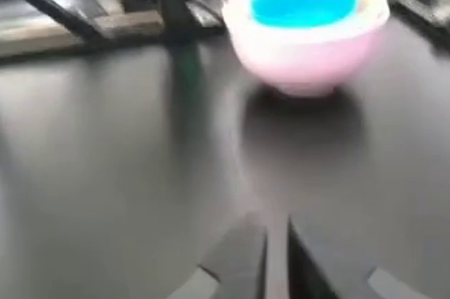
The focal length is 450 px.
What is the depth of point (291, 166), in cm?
41.7
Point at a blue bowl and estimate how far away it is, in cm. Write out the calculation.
Position in the image: (303, 2)
Opposite edges: (251, 2), (357, 2)
Size in pixels = 357 - 251 = 106 px
Physical size ~ 12.5 cm
Depth = focal length * physical size / size in pixels = 450 * 12.5 / 106 = 53.1 cm
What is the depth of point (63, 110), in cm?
54.2
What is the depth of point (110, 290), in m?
0.319
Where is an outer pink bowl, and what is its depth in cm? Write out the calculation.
Position in the image: (301, 59)
Opposite edges: (229, 31), (376, 31)
Size in pixels = 376 - 229 = 147 px
Physical size ~ 15.1 cm
Depth = focal length * physical size / size in pixels = 450 * 15.1 / 147 = 46.2 cm
